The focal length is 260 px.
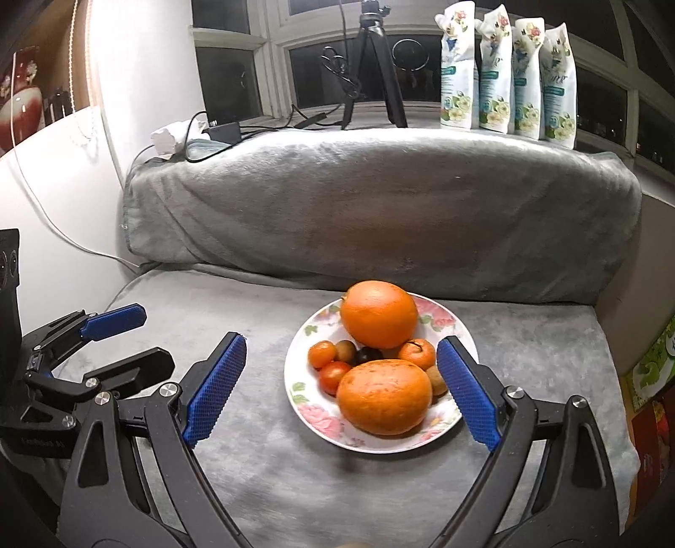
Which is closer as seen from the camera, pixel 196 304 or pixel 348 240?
pixel 348 240

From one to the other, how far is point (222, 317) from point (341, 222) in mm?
210

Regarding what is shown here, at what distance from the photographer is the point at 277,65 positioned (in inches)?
31.36

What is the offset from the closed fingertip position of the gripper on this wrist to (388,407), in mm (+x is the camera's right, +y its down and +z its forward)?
(32, 57, 23)

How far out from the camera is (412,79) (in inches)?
37.56

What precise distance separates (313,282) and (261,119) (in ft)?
2.78

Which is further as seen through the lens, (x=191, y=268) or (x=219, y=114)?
(x=219, y=114)

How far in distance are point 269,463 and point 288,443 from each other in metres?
0.03

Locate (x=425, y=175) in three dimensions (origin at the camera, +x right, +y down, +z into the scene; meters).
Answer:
(0.082, -0.087, 0.230)

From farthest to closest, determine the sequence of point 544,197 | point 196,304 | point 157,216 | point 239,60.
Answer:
point 239,60 → point 157,216 → point 196,304 → point 544,197

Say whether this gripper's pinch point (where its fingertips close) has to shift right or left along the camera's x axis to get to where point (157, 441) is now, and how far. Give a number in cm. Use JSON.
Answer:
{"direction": "left", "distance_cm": 5.0}

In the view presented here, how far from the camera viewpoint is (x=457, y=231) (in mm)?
253

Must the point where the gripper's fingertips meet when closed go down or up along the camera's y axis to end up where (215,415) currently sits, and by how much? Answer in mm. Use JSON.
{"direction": "down", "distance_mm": 17}

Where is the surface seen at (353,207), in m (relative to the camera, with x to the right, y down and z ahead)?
(0.014, -0.060, 0.264)

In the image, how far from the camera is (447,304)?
30.1cm

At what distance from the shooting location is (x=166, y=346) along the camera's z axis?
0.29 meters

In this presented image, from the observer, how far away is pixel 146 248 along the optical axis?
40.0cm

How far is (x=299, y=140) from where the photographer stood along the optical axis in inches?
10.24

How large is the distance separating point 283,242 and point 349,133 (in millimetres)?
151

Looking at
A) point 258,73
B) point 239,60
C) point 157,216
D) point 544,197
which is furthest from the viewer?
point 258,73

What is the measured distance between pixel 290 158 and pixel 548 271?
1.077 ft

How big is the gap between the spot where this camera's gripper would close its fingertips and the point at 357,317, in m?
0.10

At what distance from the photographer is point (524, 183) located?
0.660 feet

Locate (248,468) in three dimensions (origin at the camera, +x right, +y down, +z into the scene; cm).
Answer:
(-8.1, 18.0, 16.9)

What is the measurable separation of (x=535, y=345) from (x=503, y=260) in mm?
108

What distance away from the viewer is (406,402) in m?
0.15

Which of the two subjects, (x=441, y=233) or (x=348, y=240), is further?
(x=348, y=240)
